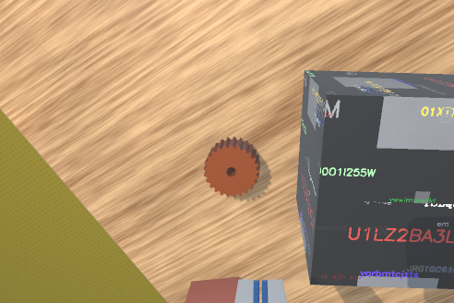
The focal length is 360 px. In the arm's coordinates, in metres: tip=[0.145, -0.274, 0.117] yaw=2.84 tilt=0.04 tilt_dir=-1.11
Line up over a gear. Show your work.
Gear: at (235, 159)
Where the gripper would land: (264, 167)
Error right in the image ≈ -0.019 m
Error up in the image ≈ 0.013 m
Image right, in the arm's axes = (cos(yaw), sin(yaw)) = (cos(2.84), sin(2.84)) = (-0.955, 0.297)
Image up, in the arm's axes = (-sin(yaw), cos(yaw)) = (-0.297, -0.955)
Move = error right × image right + error up × image up = -0.019 × (-0.955, 0.297) + 0.013 × (-0.297, -0.955) = (0.014, -0.018) m
Target = tip + move = (0.145, -0.274) + (0.014, -0.018) = (0.159, -0.292) m
Distance to move = √(0.014² + (-0.018)²) = 0.023 m
Lined up already (within 0.02 m)? 0.023 ≥ 0.02, so no
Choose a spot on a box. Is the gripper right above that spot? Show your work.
Box: at (430, 180)
Where the gripper would land: (264, 167)
Error right in the image ≈ 0.072 m
Error up in the image ≈ 0.032 m (as if seen from straight overhead; perspective puts the point's pixel below the landing spot)
Image right, in the arm's axes = (cos(yaw), sin(yaw)) = (cos(2.84), sin(2.84)) = (-0.955, 0.297)
Image up, in the arm's axes = (-sin(yaw), cos(yaw)) = (-0.297, -0.955)
Move = error right × image right + error up × image up = 0.072 × (-0.955, 0.297) + 0.032 × (-0.297, -0.955) = (-0.078, -0.009) m
Target = tip + move = (0.145, -0.274) + (-0.078, -0.009) = (0.067, -0.283) m
Distance to move = √((-0.078)² + (-0.009)²) = 0.079 m
Lined up (within 0.02 m)? 0.079 ≥ 0.02, so no
